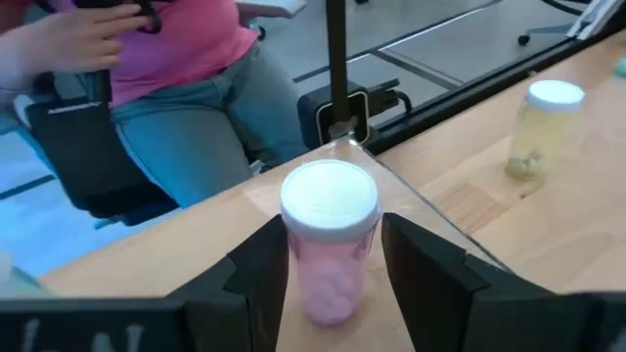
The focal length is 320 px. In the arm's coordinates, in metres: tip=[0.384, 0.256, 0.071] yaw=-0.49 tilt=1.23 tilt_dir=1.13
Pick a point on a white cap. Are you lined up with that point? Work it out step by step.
White cap: pixel (330, 200)
Spot straight below the gripper: (341, 228)
Gap right in the image ≈ -0.002 m
Gap up in the image ≈ -0.008 m (measured parallel to the ground, though from here the point appears above the landing spot)
Image right, in the arm's axes = (cos(yaw), sin(yaw)) = (cos(-0.49), sin(-0.49)) = (0.882, -0.471)
Image up, in the arm's axes = (-sin(yaw), cos(yaw)) = (0.471, 0.882)
Move = gap right · image right + gap up · image up = -0.002 · (0.882, -0.471) + (-0.008) · (0.471, 0.882) = (-0.006, -0.006) m
New position = tip + move = (0.384, 0.256) + (-0.006, -0.006) = (0.378, 0.250) m
Distance to move = √((-0.006)² + (-0.006)²) = 0.008 m
Lined up (within 0.02 m)? 0.008 < 0.02, so yes
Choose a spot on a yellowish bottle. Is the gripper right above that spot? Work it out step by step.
Yellowish bottle: pixel (538, 127)
Spot straight below the gripper: (341, 228)
Gap right in the image ≈ 0.125 m
Gap up in the image ≈ 0.094 m
Image right, in the arm's axes = (cos(yaw), sin(yaw)) = (cos(-0.49), sin(-0.49)) = (0.882, -0.471)
Image up, in the arm's axes = (-sin(yaw), cos(yaw)) = (0.471, 0.882)
Move = gap right · image right + gap up · image up = 0.125 · (0.882, -0.471) + 0.094 · (0.471, 0.882) = (0.155, 0.024) m
New position = tip + move = (0.384, 0.256) + (0.155, 0.024) = (0.539, 0.280) m
Distance to move = √(0.155² + 0.024²) = 0.157 m
Lined up (within 0.02 m)? 0.157 ≥ 0.02, so no
